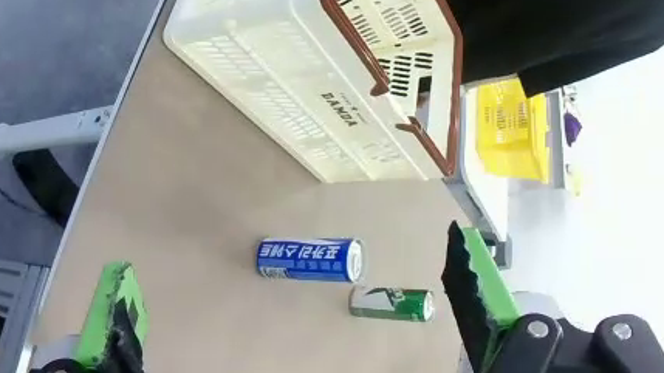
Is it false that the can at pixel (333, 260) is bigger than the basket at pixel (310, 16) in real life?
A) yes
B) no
A) yes

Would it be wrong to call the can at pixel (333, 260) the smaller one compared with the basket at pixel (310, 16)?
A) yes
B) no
B) no

